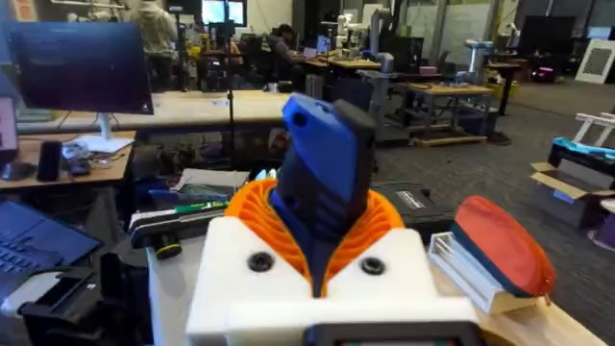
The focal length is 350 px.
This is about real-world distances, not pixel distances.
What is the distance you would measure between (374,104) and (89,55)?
11.467 feet

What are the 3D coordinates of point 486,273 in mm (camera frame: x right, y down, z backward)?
(321, 194, -645)

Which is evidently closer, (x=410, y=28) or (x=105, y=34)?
(x=105, y=34)

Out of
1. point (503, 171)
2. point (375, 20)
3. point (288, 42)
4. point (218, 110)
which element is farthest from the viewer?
point (288, 42)

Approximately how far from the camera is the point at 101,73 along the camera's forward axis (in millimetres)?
1468

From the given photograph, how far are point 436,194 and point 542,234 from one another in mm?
862

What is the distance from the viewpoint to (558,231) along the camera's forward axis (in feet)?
8.889

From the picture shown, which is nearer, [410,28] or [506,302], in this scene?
[506,302]

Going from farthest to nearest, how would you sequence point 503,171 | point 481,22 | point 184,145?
point 481,22, point 503,171, point 184,145

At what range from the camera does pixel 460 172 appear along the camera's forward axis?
3.748 meters

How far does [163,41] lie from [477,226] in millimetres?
4411

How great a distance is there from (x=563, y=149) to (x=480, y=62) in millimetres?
2203

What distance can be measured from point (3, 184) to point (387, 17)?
458.2 centimetres

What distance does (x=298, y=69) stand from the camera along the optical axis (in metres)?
4.885

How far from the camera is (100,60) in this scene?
1444mm

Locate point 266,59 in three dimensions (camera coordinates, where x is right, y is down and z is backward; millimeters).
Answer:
(-630, -1524, -4926)

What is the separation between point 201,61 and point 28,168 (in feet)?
10.470

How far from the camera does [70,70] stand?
148.0 cm

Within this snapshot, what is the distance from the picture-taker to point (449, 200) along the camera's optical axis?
3125mm

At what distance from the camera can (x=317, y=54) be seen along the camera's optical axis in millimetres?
5289

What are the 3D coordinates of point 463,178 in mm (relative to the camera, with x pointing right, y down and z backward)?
(1561, 108, -3610)

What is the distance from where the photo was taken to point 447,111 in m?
5.164

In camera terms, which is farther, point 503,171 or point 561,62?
point 561,62
